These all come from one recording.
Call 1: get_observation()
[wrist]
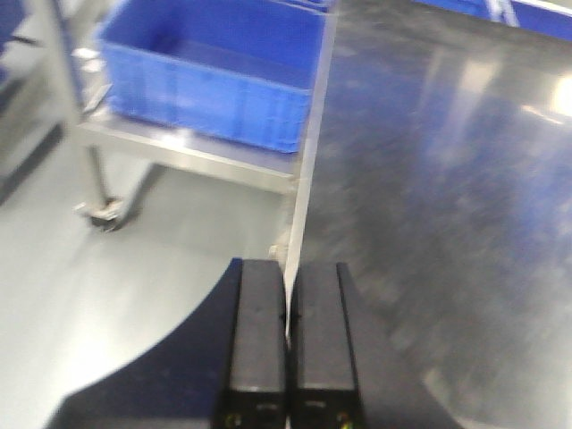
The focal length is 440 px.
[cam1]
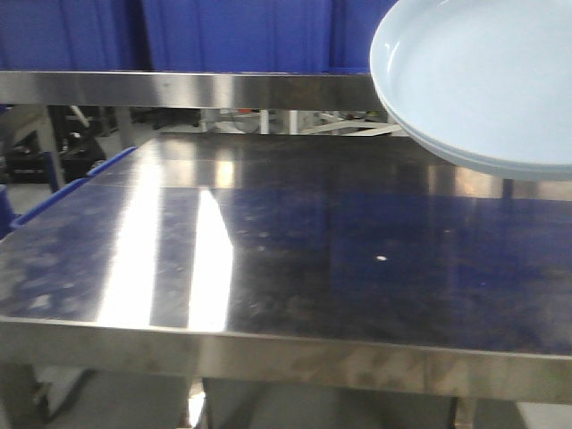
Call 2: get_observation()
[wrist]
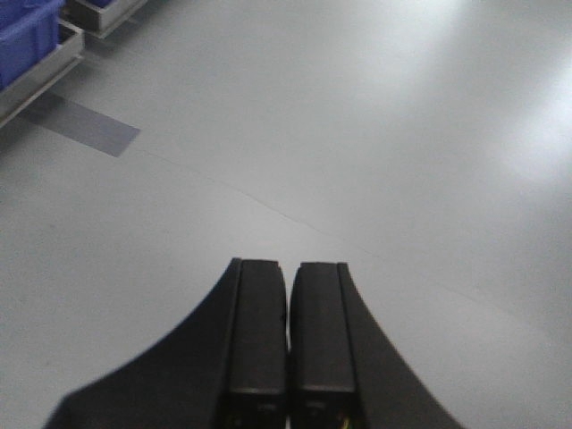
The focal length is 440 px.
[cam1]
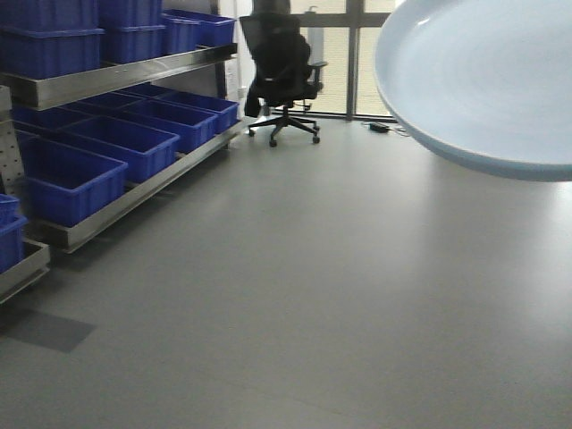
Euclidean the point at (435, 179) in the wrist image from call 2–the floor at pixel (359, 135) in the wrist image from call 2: 29.4 centimeters.
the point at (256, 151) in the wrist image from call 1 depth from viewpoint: 88.4 centimeters.
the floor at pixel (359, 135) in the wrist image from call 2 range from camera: 153.4 centimeters.
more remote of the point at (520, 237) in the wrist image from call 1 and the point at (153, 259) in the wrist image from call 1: The point at (153, 259) in the wrist image from call 1.
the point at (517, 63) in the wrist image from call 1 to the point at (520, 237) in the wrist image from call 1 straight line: 23.6 centimeters.
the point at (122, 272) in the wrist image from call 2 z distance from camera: 108.6 centimeters.
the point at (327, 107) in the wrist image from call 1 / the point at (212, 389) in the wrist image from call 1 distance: 33.0 centimeters.
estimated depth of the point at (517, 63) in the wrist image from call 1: 46.5 centimeters.
